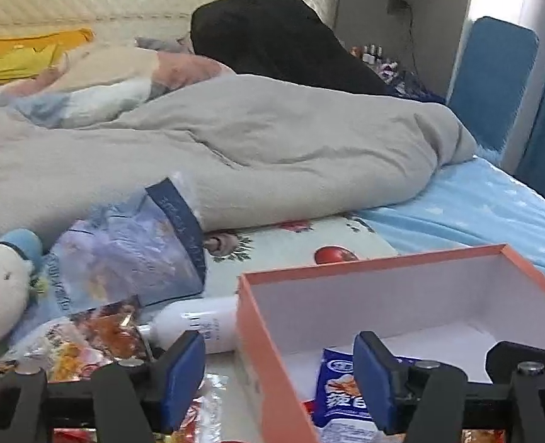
Operator: Give me the range from the camera to the white plastic bottle at pixel 196,318. Use cm.
Robot: Estimated at 46.2 centimeters.
Operator: The crumpled bluish bag at pixel 130,254 or the grey quilt at pixel 130,157: which one is farther away from the camera?
Robot: the grey quilt
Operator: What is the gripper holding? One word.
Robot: Nothing
Operator: Depth to point 499,0, please. Use cm.
Robot: Around 181.8 centimeters.
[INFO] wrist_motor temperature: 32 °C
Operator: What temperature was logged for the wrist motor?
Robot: 32 °C
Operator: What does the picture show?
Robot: A bed with a grey quilt, a black cloth and a printed sheet, with snack packets, a white bottle and an open box in front, and black gripper parts at the bottom edge.
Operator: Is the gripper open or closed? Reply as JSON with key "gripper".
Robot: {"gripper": "open"}
